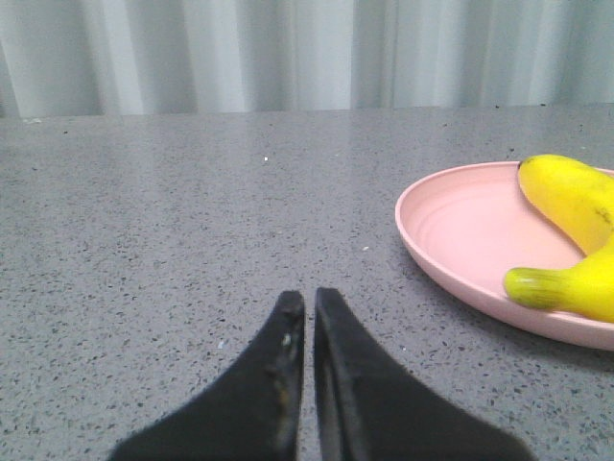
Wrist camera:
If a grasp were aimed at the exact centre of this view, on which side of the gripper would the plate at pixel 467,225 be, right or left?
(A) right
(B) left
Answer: (A) right
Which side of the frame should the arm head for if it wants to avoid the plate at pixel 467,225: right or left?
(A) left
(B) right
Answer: (A) left
